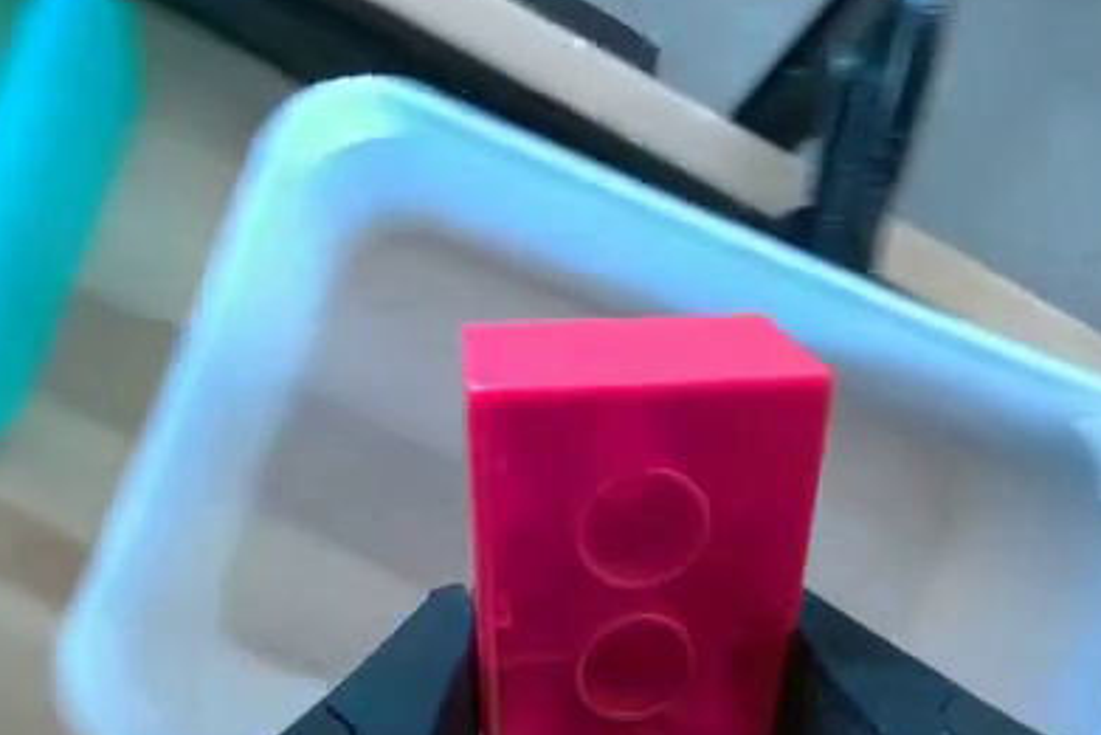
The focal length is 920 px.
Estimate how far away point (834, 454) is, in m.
0.24
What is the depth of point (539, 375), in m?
0.08
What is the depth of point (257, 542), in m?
0.23
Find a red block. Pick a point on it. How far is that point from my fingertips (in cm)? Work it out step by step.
Where the fingertips would meet: pixel (614, 623), depth ≈ 10.9 cm
Red block: pixel (649, 421), depth ≈ 7.6 cm
Ahead = object depth - fingertip depth = 7.6 - 10.9 = -3.3 cm
Right of the fingertips ≈ 0.0 cm
Down from the fingertips ≈ -2.2 cm
Total distance = √(ahead² + right² + down²) = √((-3.3)² + 0.0² + (-2.2)²) = 4.0 cm
